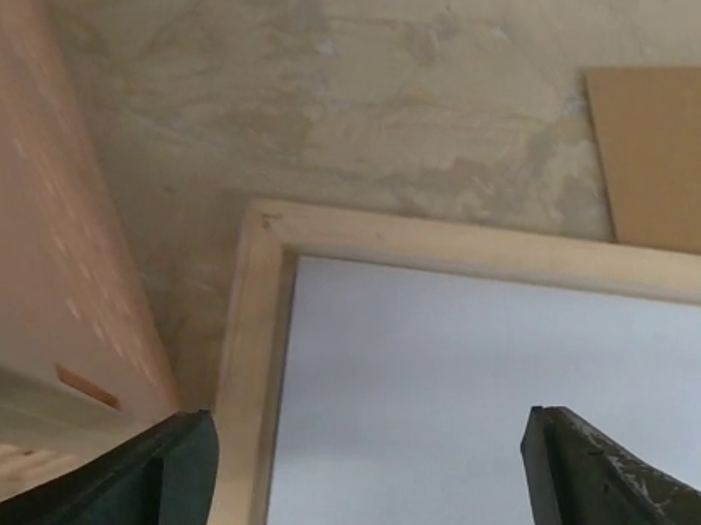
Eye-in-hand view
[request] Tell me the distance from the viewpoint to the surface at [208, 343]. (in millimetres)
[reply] 262 mm
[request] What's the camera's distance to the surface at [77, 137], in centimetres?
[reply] 26.4 cm
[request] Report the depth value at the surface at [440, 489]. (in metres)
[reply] 0.253 m
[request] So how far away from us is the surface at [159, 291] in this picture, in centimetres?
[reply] 26.6 cm
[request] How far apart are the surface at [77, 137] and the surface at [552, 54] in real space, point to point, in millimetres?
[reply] 197 mm
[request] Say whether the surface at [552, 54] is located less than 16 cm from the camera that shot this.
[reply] no
